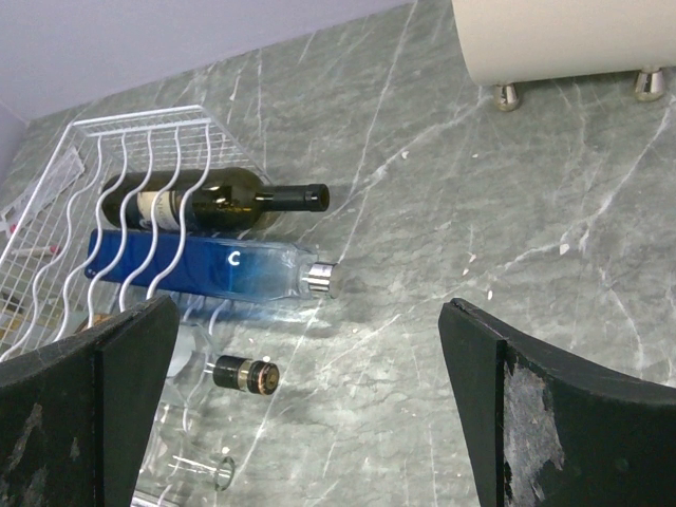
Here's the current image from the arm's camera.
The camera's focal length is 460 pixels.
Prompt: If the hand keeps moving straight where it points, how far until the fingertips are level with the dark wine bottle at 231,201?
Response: Approximately 0.280 m.

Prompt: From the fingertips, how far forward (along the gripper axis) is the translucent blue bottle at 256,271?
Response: 0.185 m.

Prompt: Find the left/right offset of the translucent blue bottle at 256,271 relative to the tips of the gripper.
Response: Close to 0.061 m to the left.

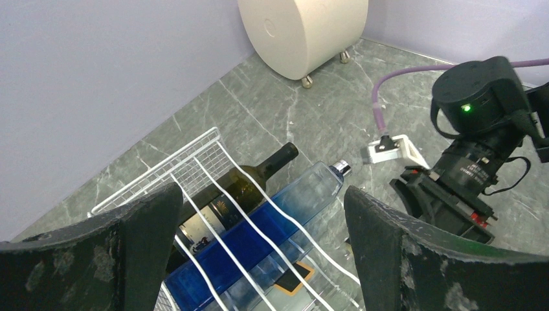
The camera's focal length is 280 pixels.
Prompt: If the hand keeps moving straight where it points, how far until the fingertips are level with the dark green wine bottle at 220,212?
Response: Approximately 0.114 m.

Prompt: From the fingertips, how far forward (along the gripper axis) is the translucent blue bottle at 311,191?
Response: 0.142 m.

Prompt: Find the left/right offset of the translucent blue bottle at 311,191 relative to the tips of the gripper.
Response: Close to 0.061 m to the right.

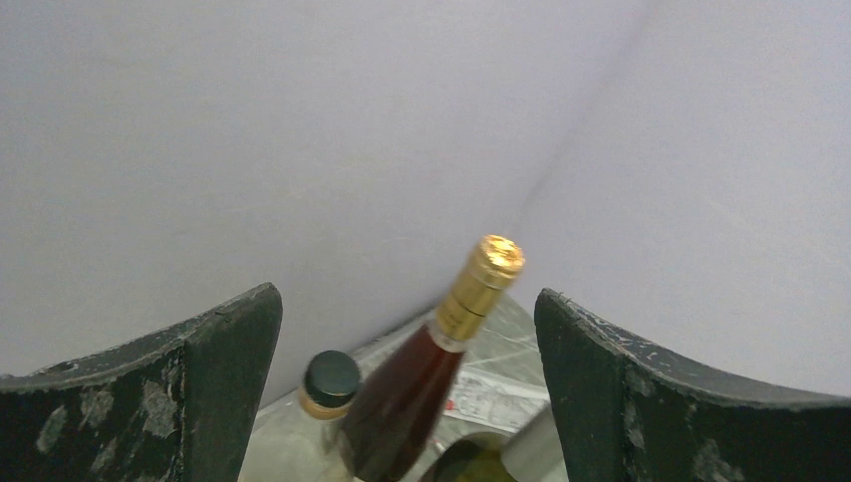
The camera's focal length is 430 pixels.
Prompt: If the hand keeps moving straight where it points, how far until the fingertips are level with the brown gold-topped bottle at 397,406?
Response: Approximately 0.019 m.

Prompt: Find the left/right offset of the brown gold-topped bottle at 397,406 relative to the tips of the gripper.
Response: Close to 0.012 m to the left.

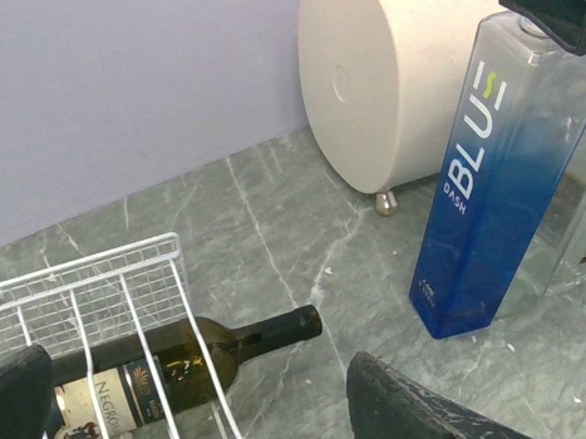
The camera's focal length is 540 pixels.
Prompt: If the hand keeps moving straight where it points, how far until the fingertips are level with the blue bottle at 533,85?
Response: Approximately 0.221 m.

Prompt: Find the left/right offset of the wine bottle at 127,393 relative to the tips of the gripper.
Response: Close to 0.067 m to the left.

